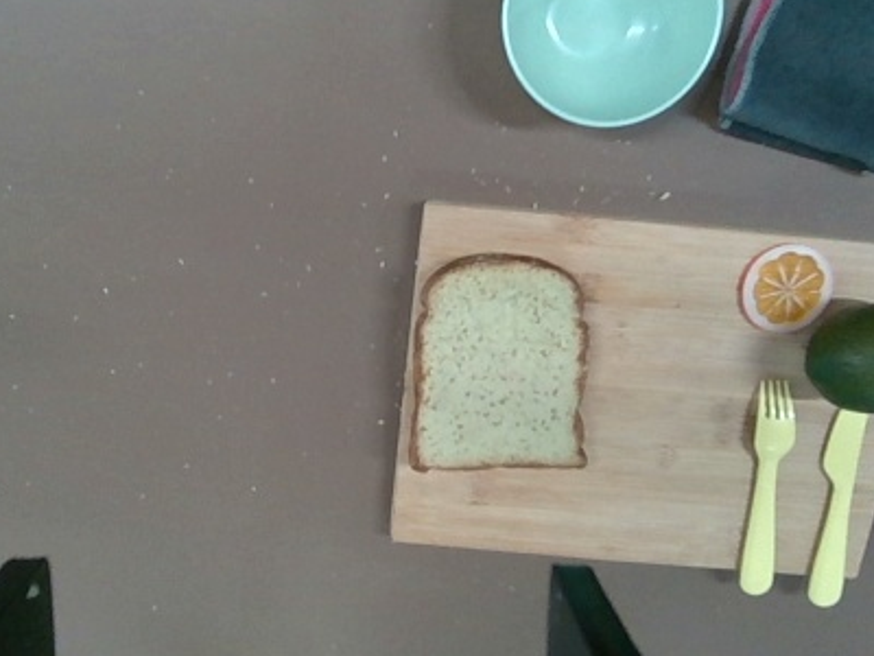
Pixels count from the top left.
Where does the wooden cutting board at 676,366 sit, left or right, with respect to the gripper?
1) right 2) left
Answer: 1) right
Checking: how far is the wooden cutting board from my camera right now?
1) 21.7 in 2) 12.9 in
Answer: 1) 21.7 in
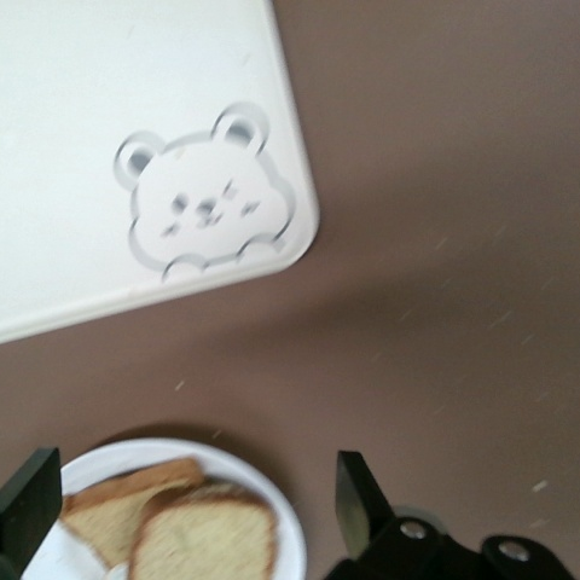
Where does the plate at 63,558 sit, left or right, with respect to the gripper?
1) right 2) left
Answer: 2) left
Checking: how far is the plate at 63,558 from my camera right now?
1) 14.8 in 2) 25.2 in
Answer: 1) 14.8 in
